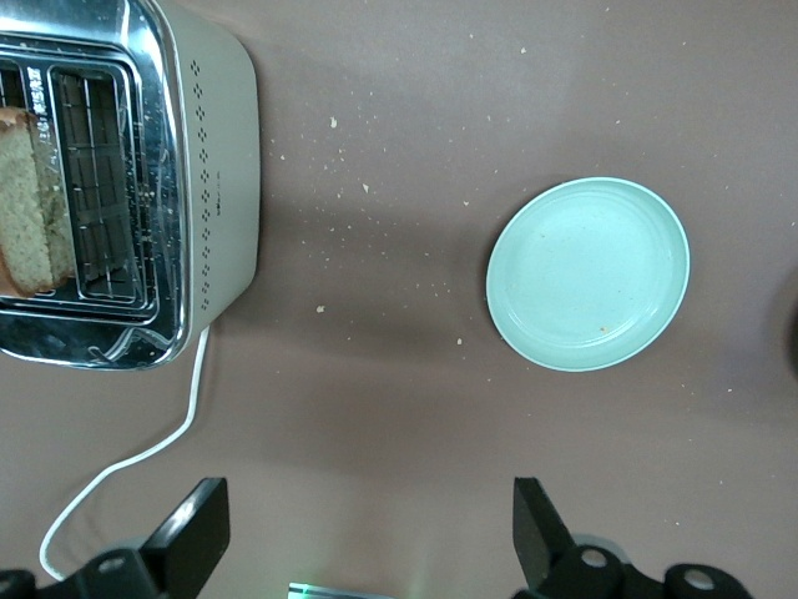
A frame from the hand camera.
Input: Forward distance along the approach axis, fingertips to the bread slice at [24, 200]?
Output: 11.9 cm
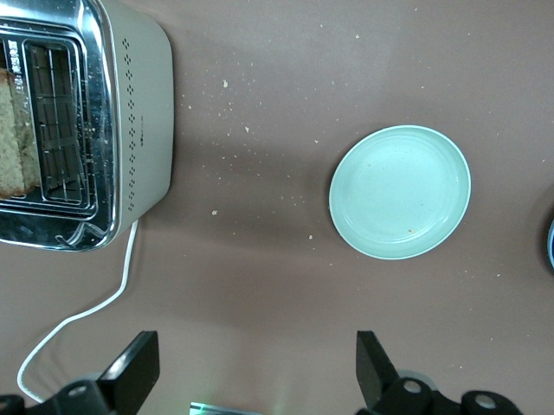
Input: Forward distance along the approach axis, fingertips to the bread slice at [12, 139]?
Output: 13.1 cm
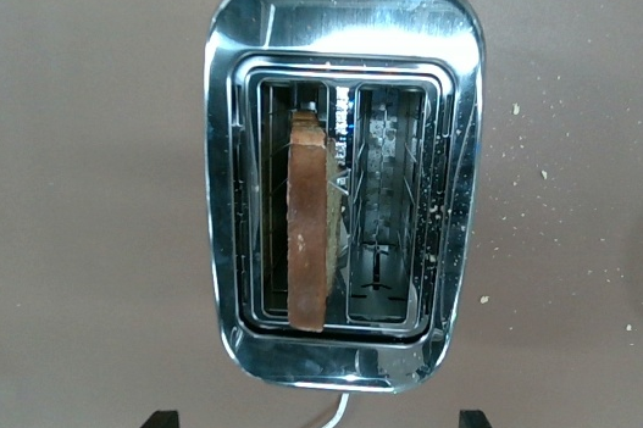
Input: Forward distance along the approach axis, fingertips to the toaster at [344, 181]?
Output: 10.6 cm
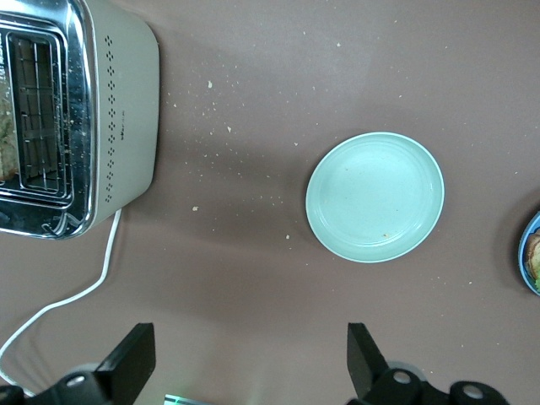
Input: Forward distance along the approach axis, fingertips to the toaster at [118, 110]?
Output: 18.7 cm
